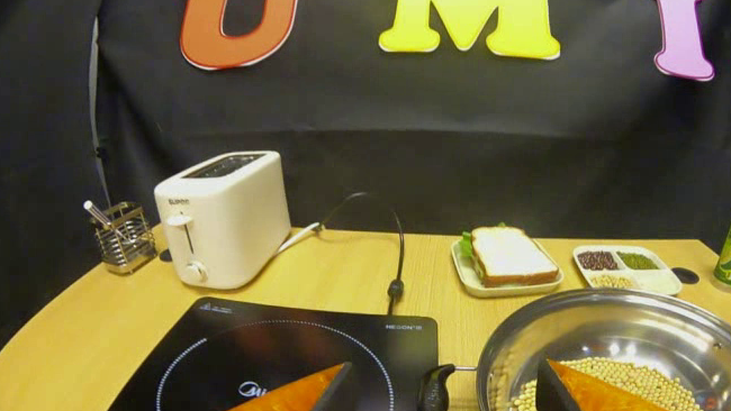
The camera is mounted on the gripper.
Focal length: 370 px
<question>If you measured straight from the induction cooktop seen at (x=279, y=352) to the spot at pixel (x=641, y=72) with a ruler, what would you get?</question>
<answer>Approximately 78.2 cm</answer>
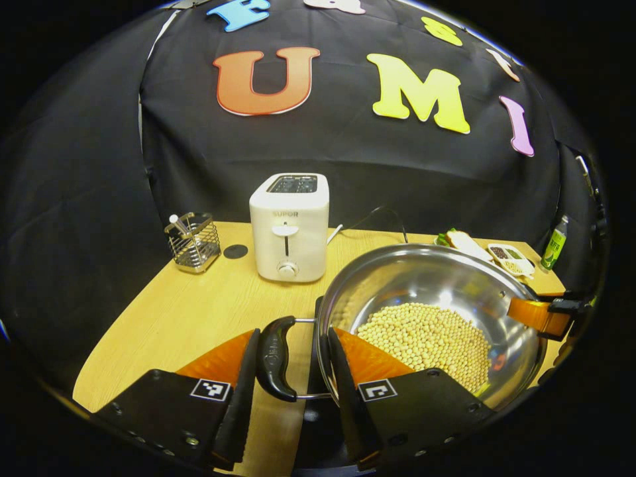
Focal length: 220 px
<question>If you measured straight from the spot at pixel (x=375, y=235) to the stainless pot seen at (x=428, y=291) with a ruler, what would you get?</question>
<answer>Approximately 28.6 cm</answer>
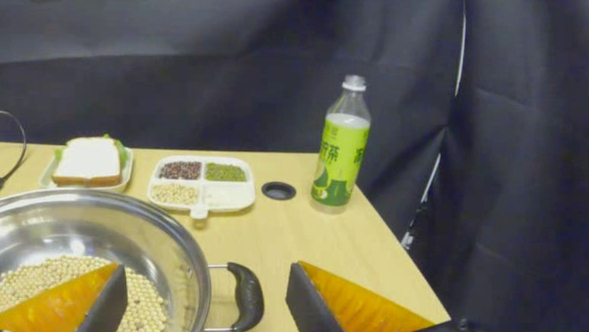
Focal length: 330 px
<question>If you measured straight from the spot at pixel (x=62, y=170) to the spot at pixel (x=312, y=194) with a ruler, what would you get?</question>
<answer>Approximately 39.3 cm</answer>
